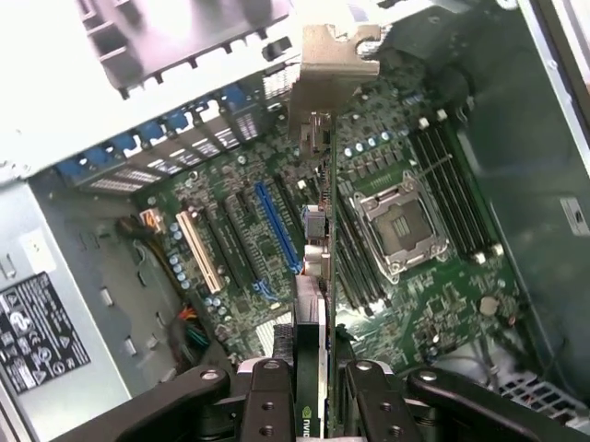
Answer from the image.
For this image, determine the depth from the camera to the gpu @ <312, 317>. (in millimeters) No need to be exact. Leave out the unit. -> 129
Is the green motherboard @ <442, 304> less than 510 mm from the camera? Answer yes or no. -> Yes
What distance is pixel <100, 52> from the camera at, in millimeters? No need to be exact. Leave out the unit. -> 341
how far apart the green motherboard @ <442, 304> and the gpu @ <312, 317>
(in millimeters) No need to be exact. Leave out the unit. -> 292
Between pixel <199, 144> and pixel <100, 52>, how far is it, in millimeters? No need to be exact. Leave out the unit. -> 148
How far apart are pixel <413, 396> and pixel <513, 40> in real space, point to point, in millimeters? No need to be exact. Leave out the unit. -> 249
